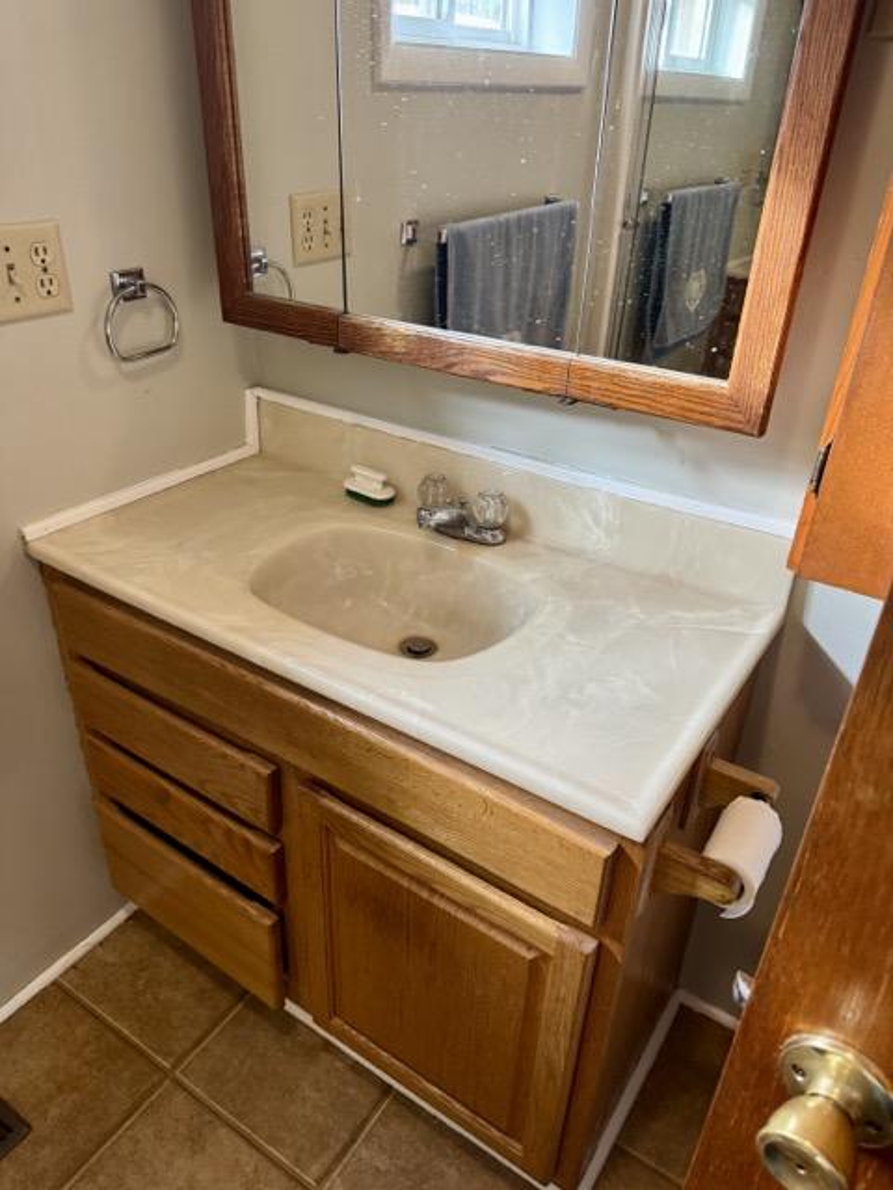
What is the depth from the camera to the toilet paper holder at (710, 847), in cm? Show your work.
Edges: (752, 771), (695, 900)
Actual size across the line of sight ~ 15.3 cm
Size in the image = sqrt((752 - 695)**2 + (900 - 771)**2) = 141 px
Focal length ~ 850 px
Distance from the camera = focal length * actual size / size in the image = 850 * 15.3 / 141 = 92.2 cm
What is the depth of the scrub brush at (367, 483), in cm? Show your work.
Edges: (345, 477), (396, 497)
Actual size across the line of sight ~ 8.9 cm
Size in the image = sqrt((396 - 345)**2 + (497 - 477)**2) = 55 px
Distance from the camera = focal length * actual size / size in the image = 850 * 8.9 / 55 = 137.5 cm
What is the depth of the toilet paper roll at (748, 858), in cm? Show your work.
Edges: (771, 804), (721, 917)
Actual size across the line of sight ~ 13.3 cm
Size in the image = sqrt((771 - 721)**2 + (917 - 804)**2) = 124 px
Distance from the camera = focal length * actual size / size in the image = 850 * 13.3 / 124 = 91.2 cm
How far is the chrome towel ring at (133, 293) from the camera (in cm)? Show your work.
Edges: (140, 267), (140, 363)
Actual size across the line of sight ~ 14.1 cm
Size in the image = 363 - 267 = 96 px
Distance from the camera = focal length * actual size / size in the image = 850 * 14.1 / 96 = 124.8 cm
